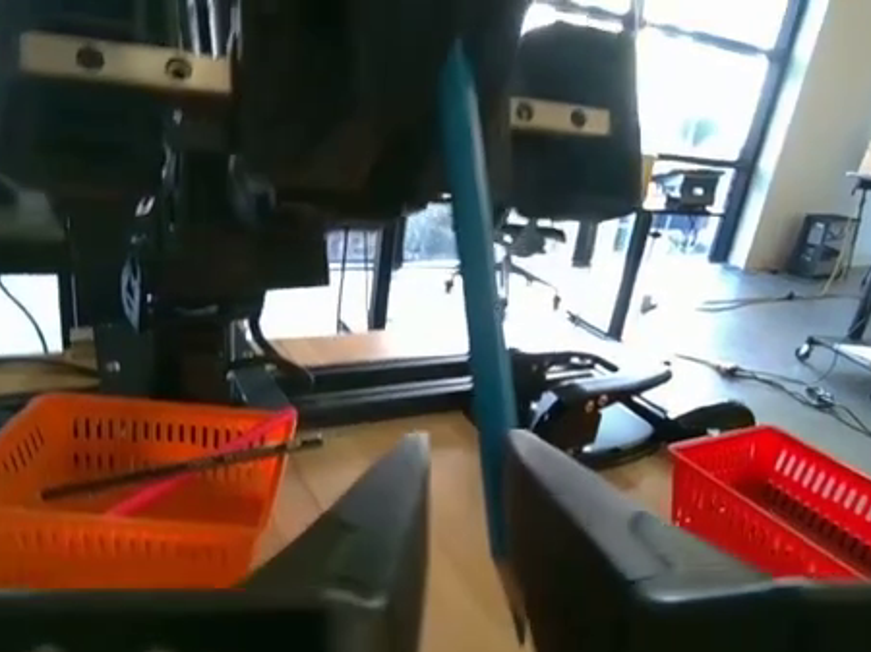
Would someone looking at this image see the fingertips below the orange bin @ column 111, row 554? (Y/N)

N

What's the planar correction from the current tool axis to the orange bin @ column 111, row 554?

left by 152 millimeters / down by 137 millimeters

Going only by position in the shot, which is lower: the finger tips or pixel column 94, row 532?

pixel column 94, row 532

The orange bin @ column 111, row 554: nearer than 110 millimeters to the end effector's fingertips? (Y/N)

N

